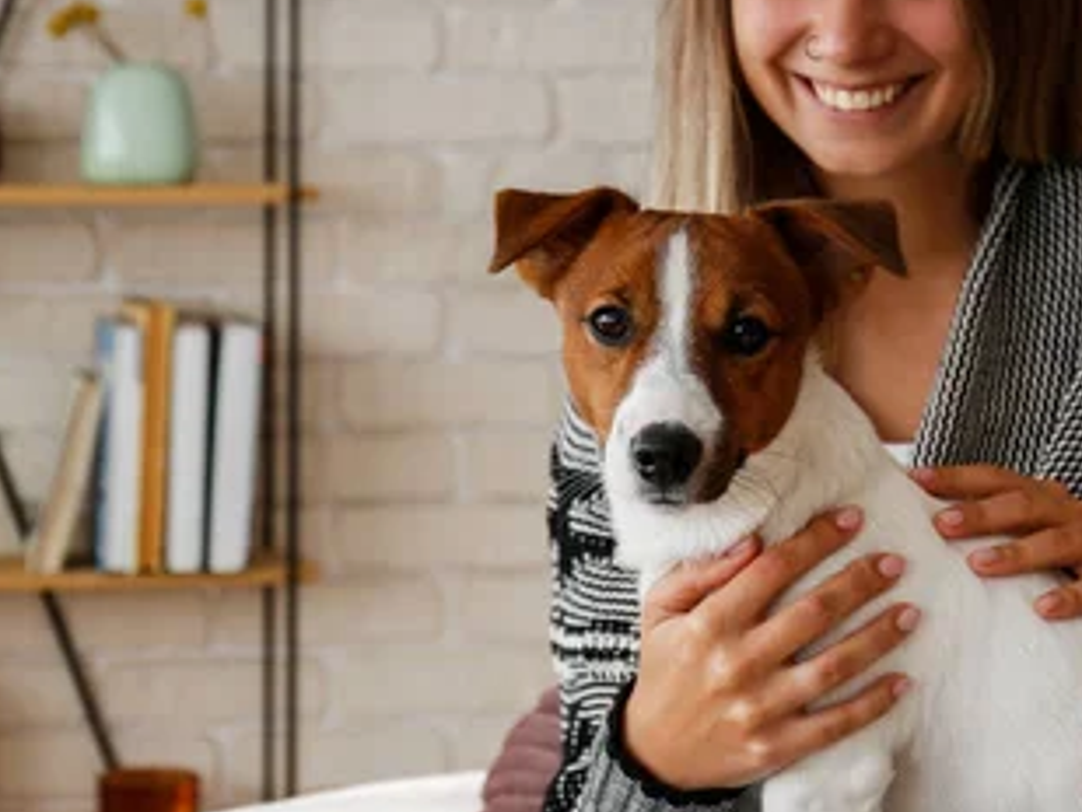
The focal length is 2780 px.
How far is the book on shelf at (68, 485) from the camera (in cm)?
338.9
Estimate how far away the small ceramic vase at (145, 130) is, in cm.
335.5
